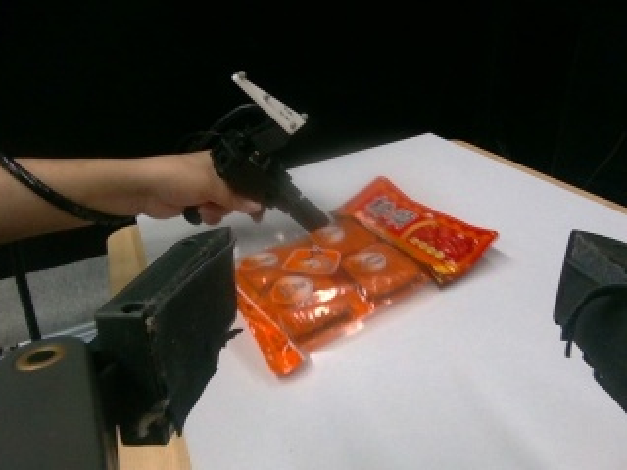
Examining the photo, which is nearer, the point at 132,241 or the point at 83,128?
the point at 132,241

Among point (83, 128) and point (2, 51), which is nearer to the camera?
point (2, 51)

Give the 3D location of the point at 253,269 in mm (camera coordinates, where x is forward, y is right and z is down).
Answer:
(419, -56, 33)

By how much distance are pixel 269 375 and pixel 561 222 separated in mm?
362

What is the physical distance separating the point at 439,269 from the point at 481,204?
0.541ft

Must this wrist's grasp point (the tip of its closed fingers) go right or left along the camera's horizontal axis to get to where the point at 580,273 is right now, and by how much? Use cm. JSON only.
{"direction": "right", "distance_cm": 3.7}

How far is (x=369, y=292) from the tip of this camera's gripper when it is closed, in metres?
0.270

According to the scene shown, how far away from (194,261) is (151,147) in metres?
1.252

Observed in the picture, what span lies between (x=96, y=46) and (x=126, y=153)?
273mm

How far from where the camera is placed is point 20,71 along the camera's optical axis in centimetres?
106.8

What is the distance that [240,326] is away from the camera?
0.381 meters

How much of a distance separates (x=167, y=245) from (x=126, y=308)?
1.539ft

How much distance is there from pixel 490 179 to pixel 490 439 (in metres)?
0.394

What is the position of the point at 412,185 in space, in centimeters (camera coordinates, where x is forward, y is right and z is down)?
(57.9, 13.7, -6.9)

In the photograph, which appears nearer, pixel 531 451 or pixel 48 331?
pixel 531 451

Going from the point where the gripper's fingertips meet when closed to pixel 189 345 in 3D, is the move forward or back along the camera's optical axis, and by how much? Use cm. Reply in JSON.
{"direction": "back", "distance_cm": 3.2}

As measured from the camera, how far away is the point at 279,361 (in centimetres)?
33.2

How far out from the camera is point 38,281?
1.667 metres

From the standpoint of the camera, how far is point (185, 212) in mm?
469

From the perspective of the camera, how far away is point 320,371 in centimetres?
32.8

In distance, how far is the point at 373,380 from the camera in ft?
1.024

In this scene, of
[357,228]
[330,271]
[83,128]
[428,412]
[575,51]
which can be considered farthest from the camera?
[575,51]

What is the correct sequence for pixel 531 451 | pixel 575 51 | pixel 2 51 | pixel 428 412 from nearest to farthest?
1. pixel 531 451
2. pixel 428 412
3. pixel 2 51
4. pixel 575 51

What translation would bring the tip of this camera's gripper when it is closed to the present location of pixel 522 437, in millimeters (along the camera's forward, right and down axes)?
(147, 113, 123)

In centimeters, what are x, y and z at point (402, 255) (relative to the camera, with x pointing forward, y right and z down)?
(41.1, 8.8, 2.0)

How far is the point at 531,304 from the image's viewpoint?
356 millimetres

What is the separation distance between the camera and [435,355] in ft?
1.062
